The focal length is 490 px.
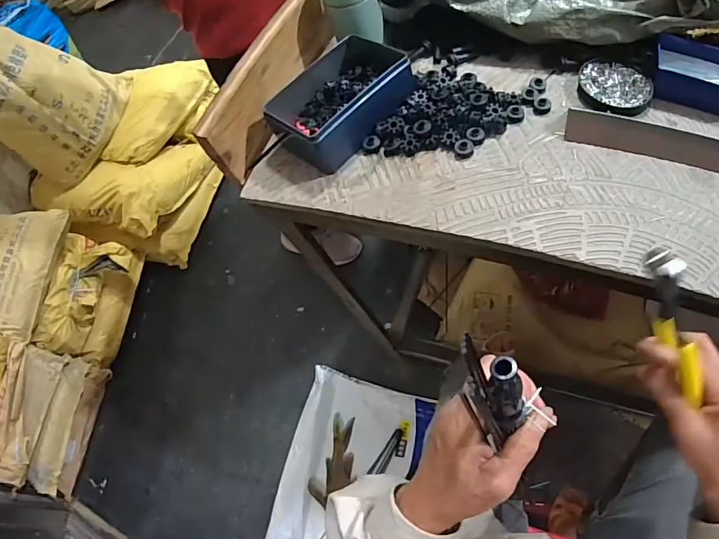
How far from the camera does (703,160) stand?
407mm

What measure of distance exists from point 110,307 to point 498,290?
1.130 m

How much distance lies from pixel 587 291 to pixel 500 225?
620mm

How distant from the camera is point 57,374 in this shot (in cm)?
120.2

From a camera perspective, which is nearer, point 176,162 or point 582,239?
point 582,239

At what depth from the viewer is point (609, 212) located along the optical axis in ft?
1.362

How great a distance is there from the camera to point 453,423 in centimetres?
27.6

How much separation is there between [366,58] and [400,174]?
152 mm

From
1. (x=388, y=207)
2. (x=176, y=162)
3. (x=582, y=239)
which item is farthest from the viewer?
(x=176, y=162)

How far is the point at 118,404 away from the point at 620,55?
5.044 feet

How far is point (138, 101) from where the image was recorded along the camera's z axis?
143.6cm

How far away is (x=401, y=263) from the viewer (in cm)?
134.2

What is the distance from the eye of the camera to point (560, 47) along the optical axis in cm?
50.1

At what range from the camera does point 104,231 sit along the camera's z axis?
1475 millimetres

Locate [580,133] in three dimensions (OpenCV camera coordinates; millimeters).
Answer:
(220, -146, 453)

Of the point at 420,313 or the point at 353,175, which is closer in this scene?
the point at 353,175

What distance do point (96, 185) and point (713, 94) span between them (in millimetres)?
1573

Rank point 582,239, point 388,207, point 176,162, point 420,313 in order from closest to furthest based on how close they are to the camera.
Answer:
point 582,239, point 388,207, point 420,313, point 176,162

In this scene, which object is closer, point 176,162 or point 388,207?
point 388,207

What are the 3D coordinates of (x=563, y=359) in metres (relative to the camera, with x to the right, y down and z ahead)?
(0.442, 0.192, 0.988)

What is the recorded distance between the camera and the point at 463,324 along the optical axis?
3.478 ft

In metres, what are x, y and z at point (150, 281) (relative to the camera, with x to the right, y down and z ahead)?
(-0.686, 0.023, 1.504)

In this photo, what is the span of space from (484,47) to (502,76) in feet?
0.191
